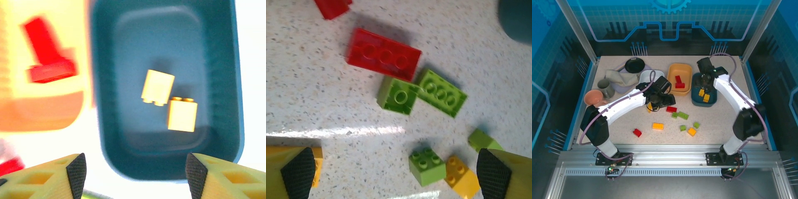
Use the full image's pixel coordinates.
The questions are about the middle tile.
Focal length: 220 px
Question: Are the gripper and the green brick located at (397, 95) aligned to within 0.02 m? (Y/N)
Answer: N.

Question: Are the gripper and the flat red brick located at (384, 55) aligned to within 0.023 m? (Y/N)
Answer: Y.

Question: Determine if the end effector, advanced 0.3 m along its pointing direction, would still be short of the green brick located at (397, 95). (Y/N)
Answer: N.

Question: What is the depth value of the flat red brick located at (384, 55)?
Answer: 0.196 m.

